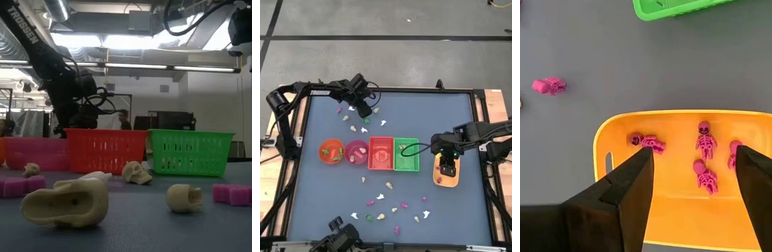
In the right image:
how much sideways and how much vertical for the gripper to target the yellow tray at pixel column 694, row 219
Report lengths in centimetres. No need to be exact. You'd go 1 cm to the right and 10 cm down.
What is the remaining forward travel for the fingers to reach the yellow tray at pixel column 694, row 219 in centimetres? No need to be exact. Around 7 cm forward.
